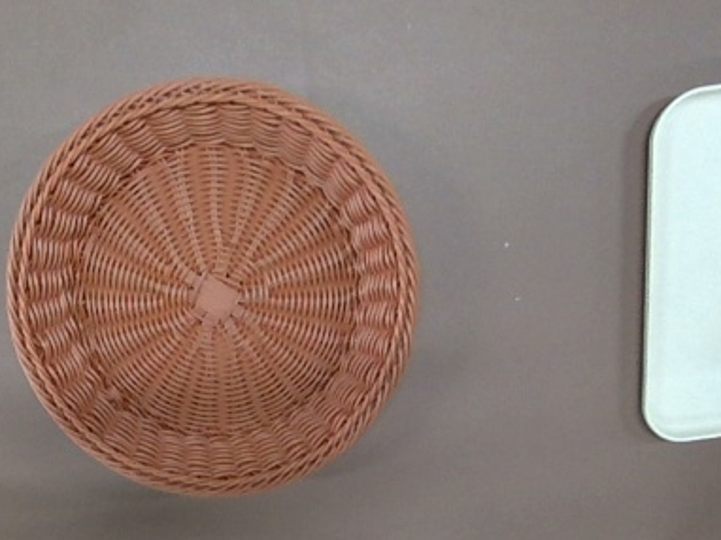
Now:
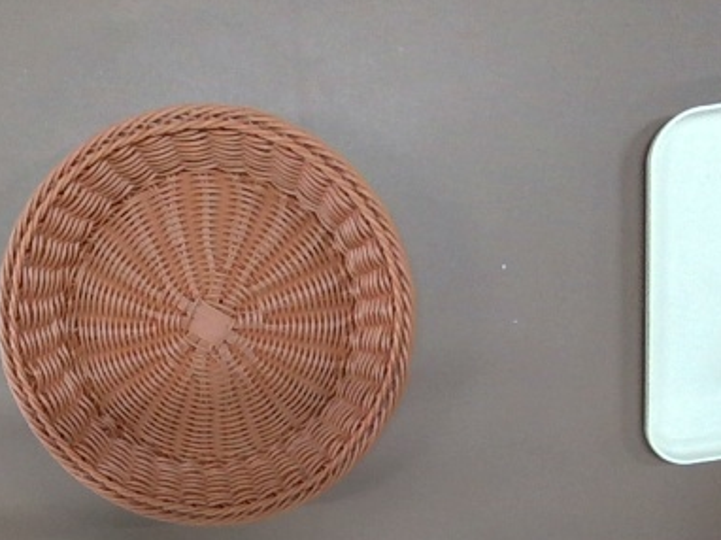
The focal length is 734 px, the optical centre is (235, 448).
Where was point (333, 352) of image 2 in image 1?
[337, 327]
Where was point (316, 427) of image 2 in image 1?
[319, 401]
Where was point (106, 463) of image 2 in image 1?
[113, 435]
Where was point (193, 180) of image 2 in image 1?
[201, 154]
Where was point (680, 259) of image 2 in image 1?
[680, 239]
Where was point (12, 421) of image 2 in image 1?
[19, 394]
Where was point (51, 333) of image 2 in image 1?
[59, 305]
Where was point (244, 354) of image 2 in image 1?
[250, 328]
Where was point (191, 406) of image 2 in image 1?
[197, 380]
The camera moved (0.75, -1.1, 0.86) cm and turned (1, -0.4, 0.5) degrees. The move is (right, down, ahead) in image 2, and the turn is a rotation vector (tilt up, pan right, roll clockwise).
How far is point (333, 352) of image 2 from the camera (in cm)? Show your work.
In image 1: (337, 327)
Lens distortion: small
With the camera's turn undone = (337, 327) rotated by (-1, 0.4, -0.5) degrees = (341, 339)
Shift in y = 339 − 352 = -13 px
Pixels from centre = 339 − 448 = -109 px
Depth = (focal length × move down − pixels from centre × move ahead) / shift = (734 × (-1.1) − (-109) × 0.86) / (-13) = (-807.4 − (-93.74)) / (-13) = -713.66 / (-13) = 54.9 cm
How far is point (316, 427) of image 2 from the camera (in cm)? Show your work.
In image 1: (319, 401)
Lens distortion: small
With the camera's turn undone = (319, 401) rotated by (-1, 0.4, -0.5) degrees = (324, 413)
Shift in y = 413 − 427 = -14 px
Pixels from centre = 413 − 448 = -35 px
Depth = (focal length × move down − pixels from centre × move ahead) / shift = (734 × (-1.1) − (-35) × 0.86) / (-14) = (-807.4 − (-30.1)) / (-14) = -777.3 / (-14) = 55.5 cm
